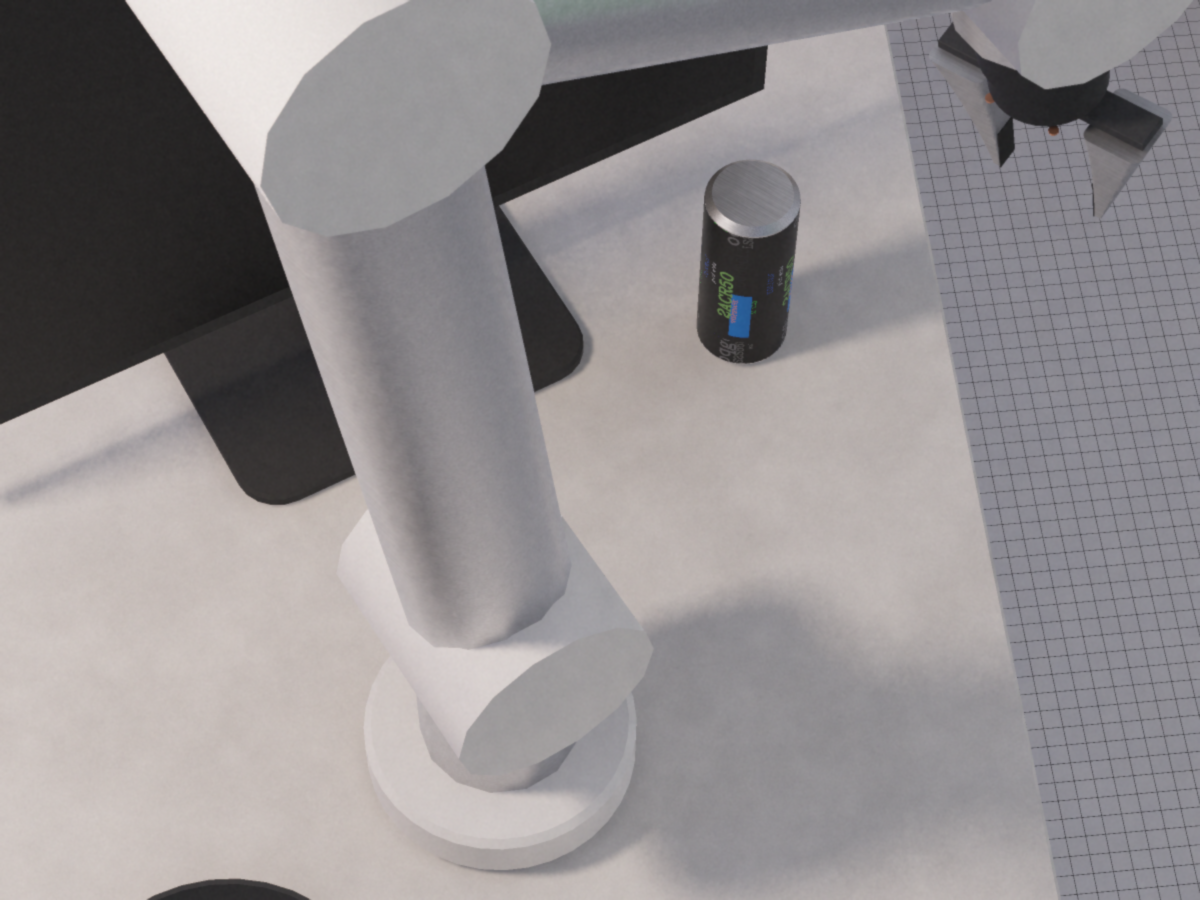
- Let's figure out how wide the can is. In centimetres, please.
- 5 cm
